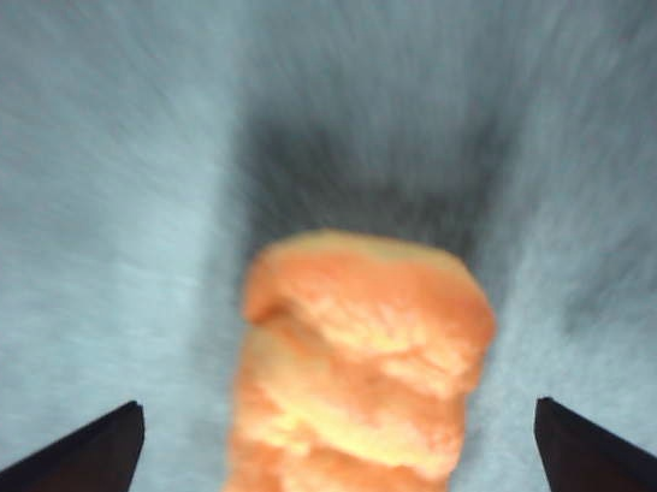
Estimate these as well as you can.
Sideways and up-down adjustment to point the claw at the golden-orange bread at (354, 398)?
Right 0.2 centimetres, up 0.6 centimetres.
